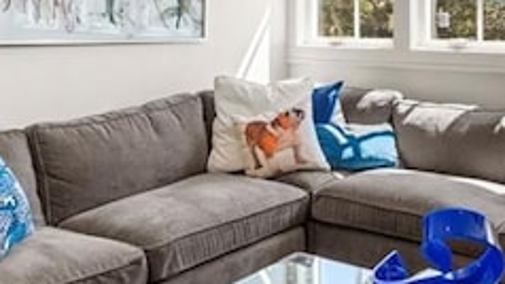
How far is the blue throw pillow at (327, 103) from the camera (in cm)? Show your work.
Opposite edges: (327, 83), (327, 124)
True span ≈ 20.8 cm
Apparent span = 124 − 83 = 41 px
Focal length ≈ 730 px
Distance from the camera = focal length × true span / apparent span = 730 × 20.8 / 41 = 370.3 cm
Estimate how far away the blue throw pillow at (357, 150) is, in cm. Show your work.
Opposite edges: (320, 146), (397, 146)
True span ≈ 37.4 cm
Apparent span = 397 − 320 = 77 px
Distance from the camera = focal length × true span / apparent span = 730 × 37.4 / 77 = 354.6 cm
